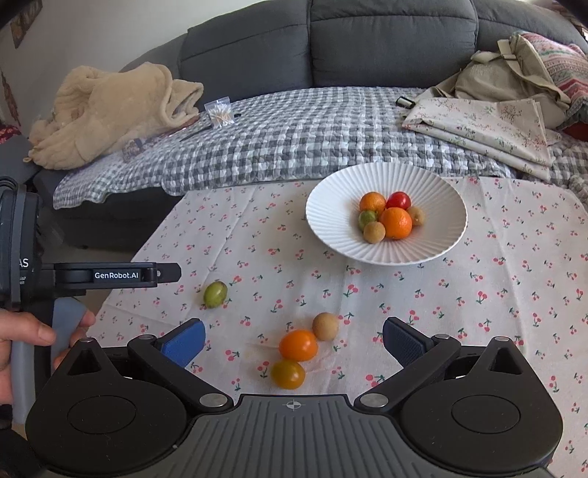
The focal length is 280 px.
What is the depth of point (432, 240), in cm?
29.7
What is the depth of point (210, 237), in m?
0.443
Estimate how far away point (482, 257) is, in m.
0.290
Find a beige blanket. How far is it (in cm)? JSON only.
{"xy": [101, 110], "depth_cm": 85.0}
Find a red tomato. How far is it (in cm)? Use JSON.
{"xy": [399, 199], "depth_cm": 34.4}
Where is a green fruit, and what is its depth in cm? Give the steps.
Position in the image: (215, 294)
Endpoints: (215, 281), (215, 307)
Span in the image = 307 - 281 = 26 px
True span ≈ 3.2 cm
Depth = focal length * true span / span in the image = 280 * 3.2 / 26 = 34.5 cm
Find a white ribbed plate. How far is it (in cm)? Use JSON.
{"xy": [333, 203], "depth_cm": 38.3}
